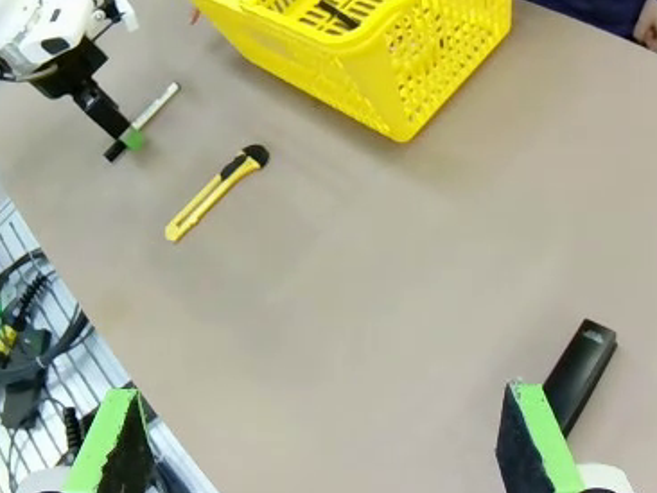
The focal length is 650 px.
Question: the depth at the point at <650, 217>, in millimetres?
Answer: Approximately 523 mm.

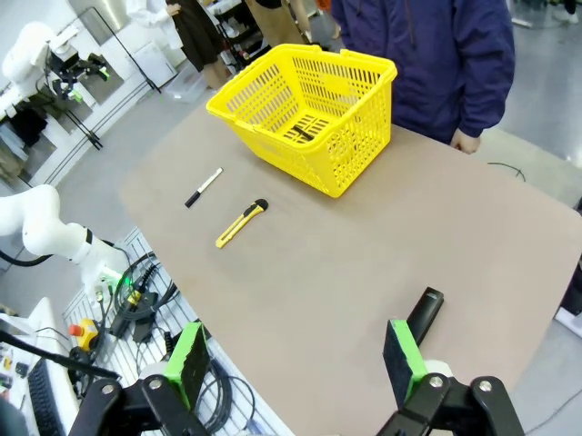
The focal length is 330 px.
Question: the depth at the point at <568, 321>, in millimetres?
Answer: Approximately 986 mm.

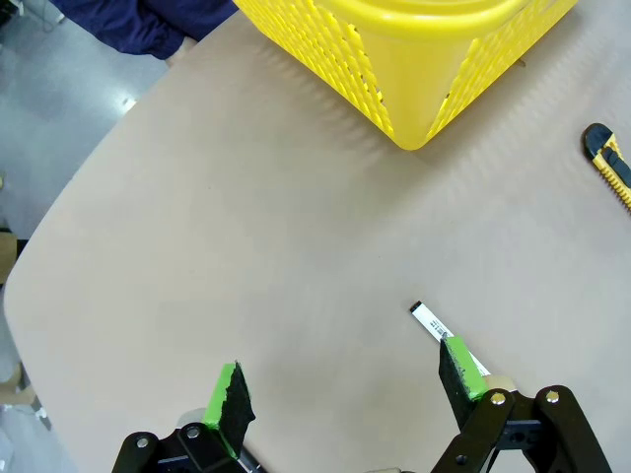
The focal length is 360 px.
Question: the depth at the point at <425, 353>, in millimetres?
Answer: Approximately 230 mm.

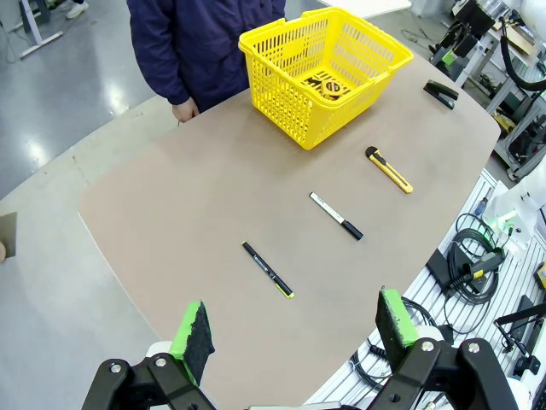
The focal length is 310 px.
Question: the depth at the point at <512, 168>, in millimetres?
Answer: Approximately 1853 mm.

